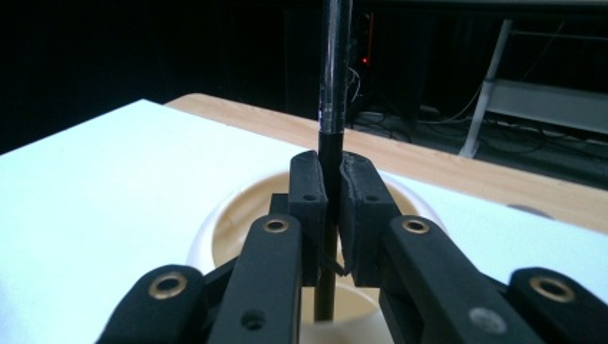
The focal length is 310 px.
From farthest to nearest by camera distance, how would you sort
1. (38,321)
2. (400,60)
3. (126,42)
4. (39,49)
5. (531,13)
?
(400,60), (126,42), (39,49), (531,13), (38,321)

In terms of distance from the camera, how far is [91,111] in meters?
1.039

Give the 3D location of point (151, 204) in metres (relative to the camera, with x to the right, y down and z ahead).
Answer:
(-0.141, 0.029, 0.288)

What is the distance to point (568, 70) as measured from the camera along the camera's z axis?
1190mm

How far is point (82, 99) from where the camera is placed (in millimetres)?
1009

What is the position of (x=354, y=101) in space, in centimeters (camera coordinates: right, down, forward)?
(31.9, -44.0, 190.6)

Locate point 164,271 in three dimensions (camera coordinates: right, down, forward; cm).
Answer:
(-2.8, 2.0, 6.2)

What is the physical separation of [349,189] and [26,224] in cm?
32.0

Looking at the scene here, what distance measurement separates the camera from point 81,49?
38.34 inches

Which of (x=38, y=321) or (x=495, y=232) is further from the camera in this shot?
(x=495, y=232)

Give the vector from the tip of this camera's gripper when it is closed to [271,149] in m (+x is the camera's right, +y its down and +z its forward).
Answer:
(-0.045, -0.035, 0.247)

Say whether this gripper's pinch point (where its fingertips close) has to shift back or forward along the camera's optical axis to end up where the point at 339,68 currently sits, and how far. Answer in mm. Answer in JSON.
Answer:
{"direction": "back", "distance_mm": 21}

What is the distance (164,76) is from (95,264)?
46.74 inches

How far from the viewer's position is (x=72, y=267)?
231mm

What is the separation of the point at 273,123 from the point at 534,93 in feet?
4.346

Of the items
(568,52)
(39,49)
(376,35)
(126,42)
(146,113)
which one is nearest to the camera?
(146,113)

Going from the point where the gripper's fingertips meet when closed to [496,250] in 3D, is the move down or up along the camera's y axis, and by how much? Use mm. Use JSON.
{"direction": "down", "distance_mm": 47}

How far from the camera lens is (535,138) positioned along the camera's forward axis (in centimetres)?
163.7

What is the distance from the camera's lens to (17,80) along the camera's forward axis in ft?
2.815

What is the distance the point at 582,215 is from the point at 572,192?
0.111 ft

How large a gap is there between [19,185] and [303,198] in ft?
1.258

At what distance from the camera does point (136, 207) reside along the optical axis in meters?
0.285

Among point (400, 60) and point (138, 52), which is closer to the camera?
point (138, 52)

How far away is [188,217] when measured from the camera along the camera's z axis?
271 mm

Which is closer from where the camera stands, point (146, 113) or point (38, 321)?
point (38, 321)

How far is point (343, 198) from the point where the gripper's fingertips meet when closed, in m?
0.019

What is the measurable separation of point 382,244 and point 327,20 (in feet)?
0.209
